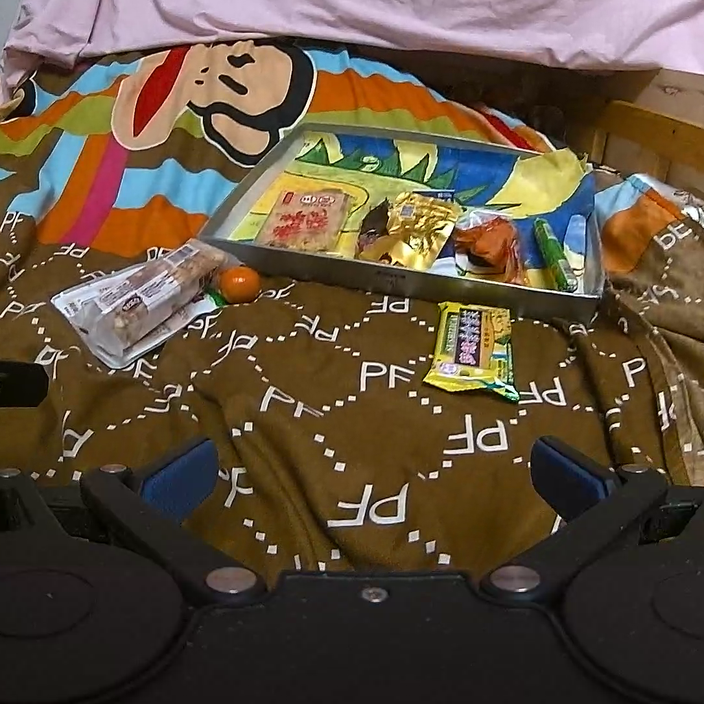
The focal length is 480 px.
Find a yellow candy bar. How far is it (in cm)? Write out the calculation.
Pixel: (474, 353)
Edges: (436, 345), (512, 354)
Apparent size = √((512 − 436)² + (354 − 345)²) = 77 px
Real size ≈ 5.1 cm
Depth = focal length × real size / apparent size = 480 × 5.1 / 77 = 31.8 cm
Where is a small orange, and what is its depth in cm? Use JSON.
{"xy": [240, 283], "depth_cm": 37.7}
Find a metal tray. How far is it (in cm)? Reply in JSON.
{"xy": [389, 273], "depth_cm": 38.0}
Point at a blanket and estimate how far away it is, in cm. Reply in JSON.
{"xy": [369, 382], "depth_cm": 28.0}
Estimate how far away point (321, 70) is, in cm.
63.5
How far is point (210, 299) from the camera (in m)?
0.384
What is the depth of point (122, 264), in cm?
41.5
